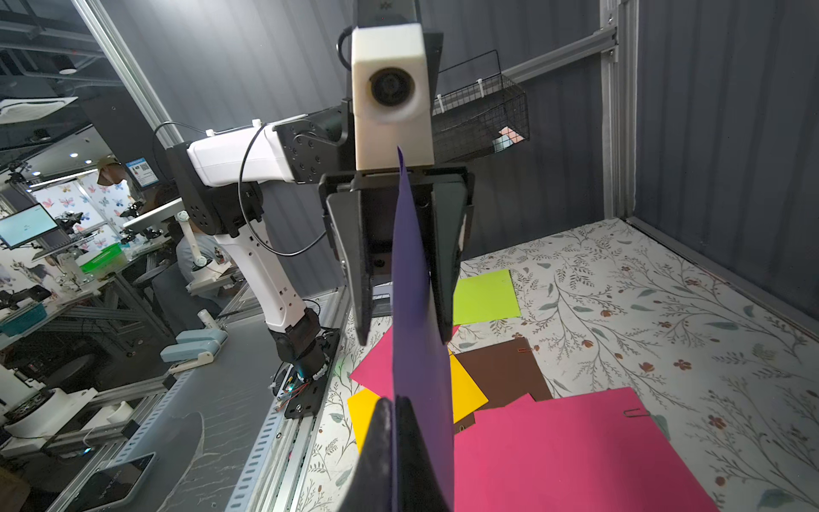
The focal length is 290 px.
Q1. How far left/right must the TCP travel to sit in line with the brown sheet at [501, 368] (meters)?
A1. right: 0.170

Q2. How far away along the pointing direction is the brown sheet at [501, 368] from the gripper fingertips (meters)?
A2. 0.281

